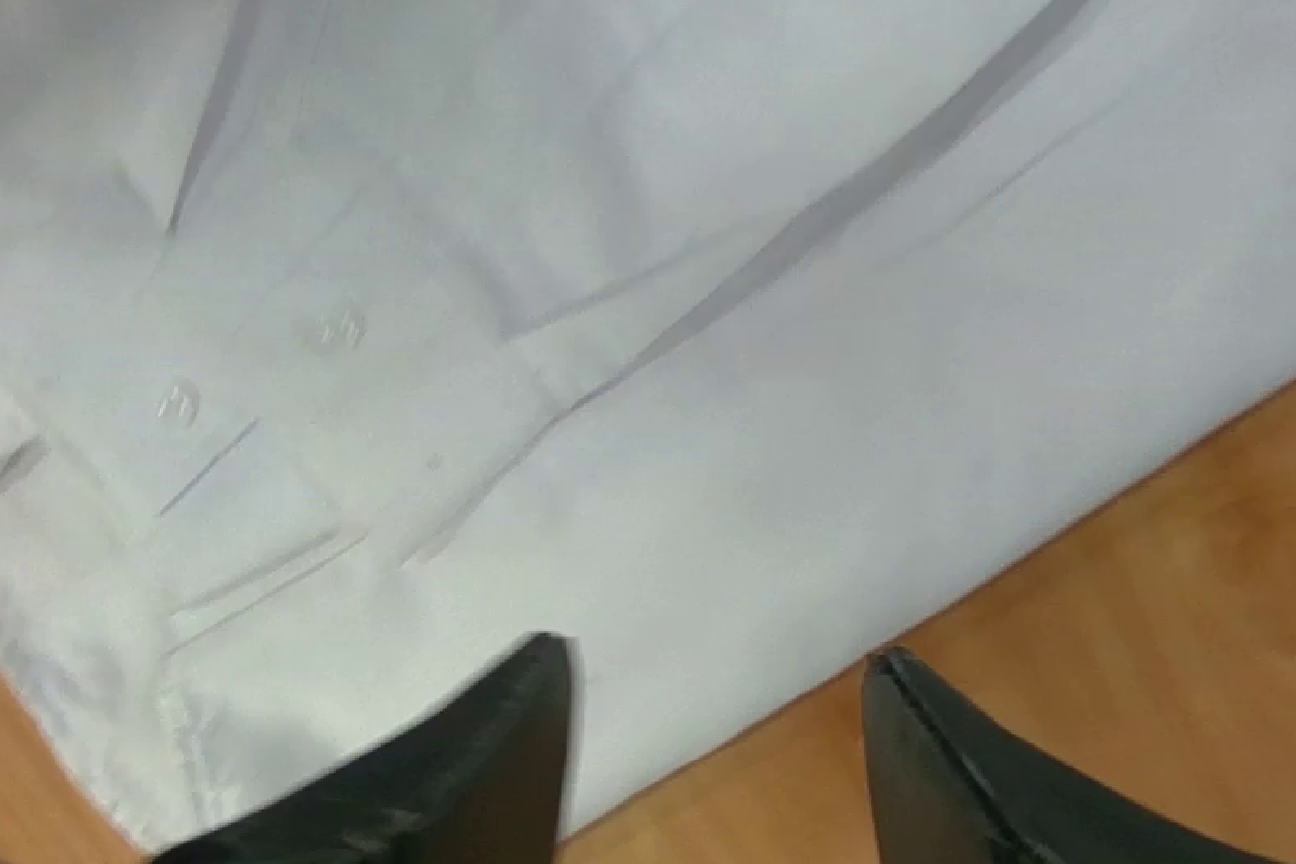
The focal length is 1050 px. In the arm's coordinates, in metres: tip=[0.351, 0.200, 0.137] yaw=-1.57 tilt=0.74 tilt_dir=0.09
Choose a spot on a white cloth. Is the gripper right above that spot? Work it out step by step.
White cloth: at (367, 317)
Going straight down, the gripper lands at: (758, 552)
Error right in the picture ~ -0.096 m
Error up in the picture ~ 0.058 m
Picture right, in the arm's axes = (cos(yaw), sin(yaw)) = (cos(-1.57), sin(-1.57)) = (0.001, -1.000)
Picture up, in the arm's axes = (-sin(yaw), cos(yaw)) = (1.000, 0.001)
Move = error right * picture right + error up * picture up = -0.096 * (0.001, -1.000) + 0.058 * (1.000, 0.001) = (0.058, 0.096) m
New position = tip + move = (0.351, 0.200) + (0.058, 0.096) = (0.409, 0.296) m
Distance to move = sqrt(0.058**2 + 0.096**2) = 0.112 m
Lined up (within 0.02 m)? 0.112 >= 0.02, so no
